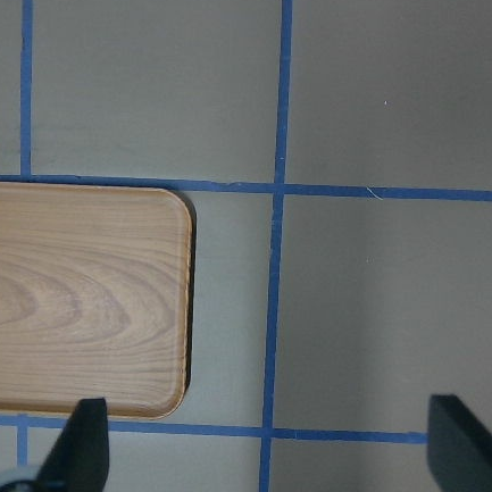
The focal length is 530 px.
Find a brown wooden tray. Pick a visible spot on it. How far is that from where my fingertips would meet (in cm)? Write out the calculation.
Where the fingertips would meet: at (264, 410), depth ≈ 16.0 cm
Brown wooden tray: at (27, 300), depth ≈ 51.4 cm
Forward = object depth - fingertip depth = 51.4 - 16.0 = 35.4 cm
Right of the fingertips ≈ -20.3 cm
Down from the fingertips ≈ 2.0 cm
Total distance = sqrt(forward^2 + right^2 + down^2) = sqrt(35.4^2 + (-20.3)^2 + 2.0^2) = 40.9 cm
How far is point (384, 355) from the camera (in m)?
0.513
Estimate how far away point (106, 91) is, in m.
0.500
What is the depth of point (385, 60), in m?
0.493
